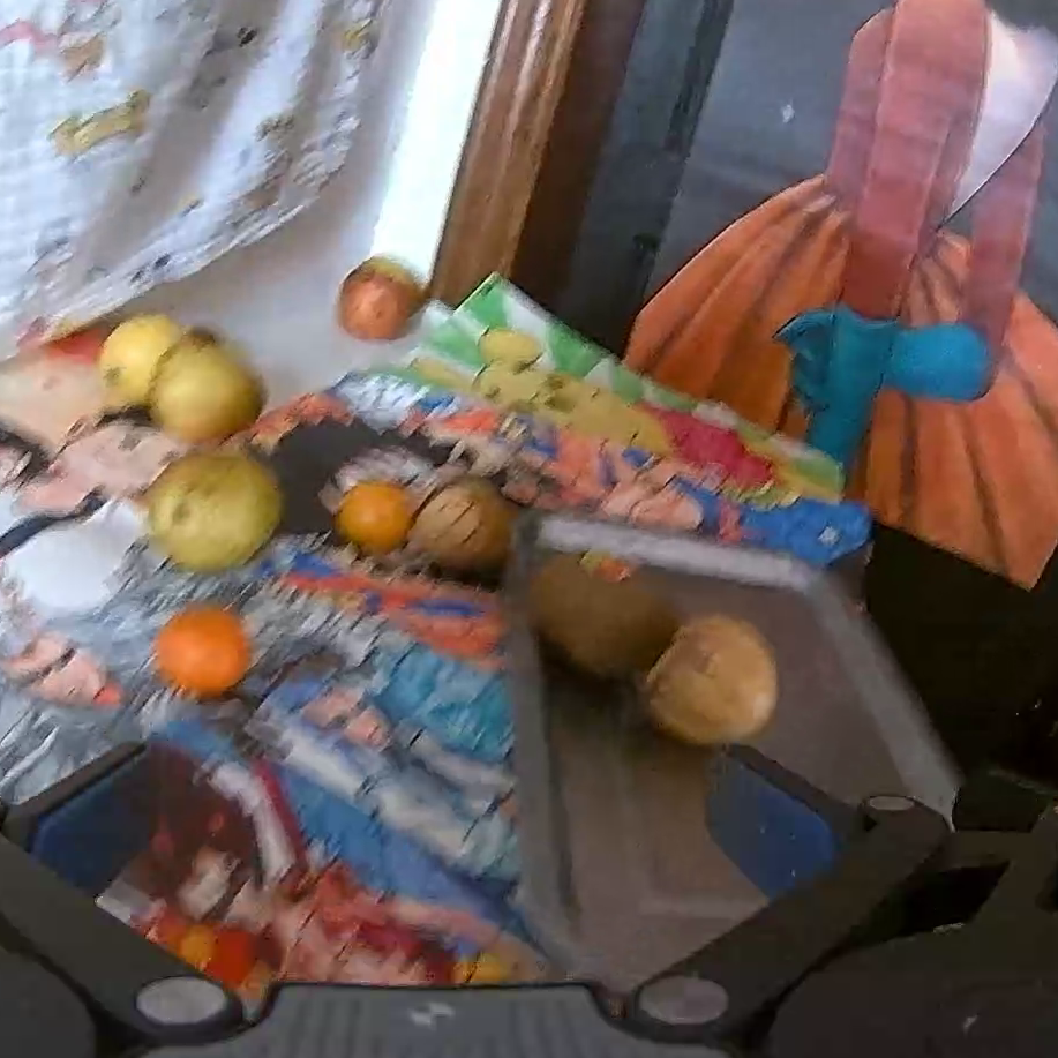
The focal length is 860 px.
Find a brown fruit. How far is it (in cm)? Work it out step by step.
Location: (711, 693)
Opposite edges: (679, 740), (756, 629)
Size in the image = √((756 − 679)² + (740 − 629)²) = 135 px
Real size ≈ 5.3 cm
Depth = focal length × real size / size in the image = 860 × 5.3 / 135 = 33.8 cm
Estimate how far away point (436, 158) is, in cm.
74.3
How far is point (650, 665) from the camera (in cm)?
33.9
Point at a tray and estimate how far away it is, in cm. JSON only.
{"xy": [628, 882], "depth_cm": 25.9}
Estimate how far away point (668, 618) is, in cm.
34.2
